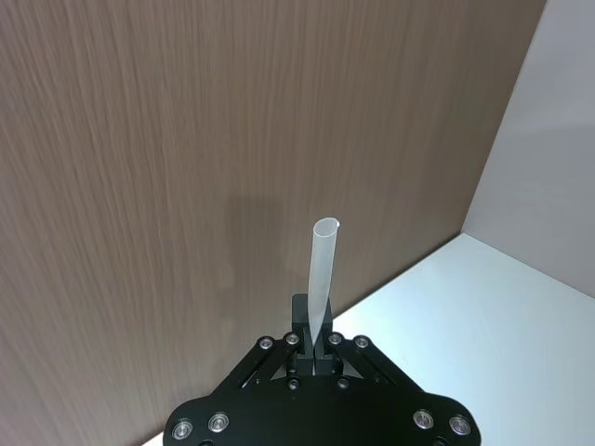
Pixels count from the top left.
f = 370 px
Which of these two is further from the camera: pixel [223, 278], pixel [531, 140]?
pixel [531, 140]
I need the actual distance from pixel [223, 278] to pixel [557, 40], not the on-screen one. [mm]
approximately 553 millimeters
How far is pixel [469, 303] from me, looking through this camera (mm)?
approximately 563 millimeters
Quick one: pixel [557, 40] nearer the lens than pixel [66, 110]?
no
Figure out whether pixel [516, 45] or pixel [327, 133] is nearer the camera.
pixel [327, 133]
How far does pixel [531, 140] sit from pixel [516, 45] (mm)?
approximately 151 millimeters
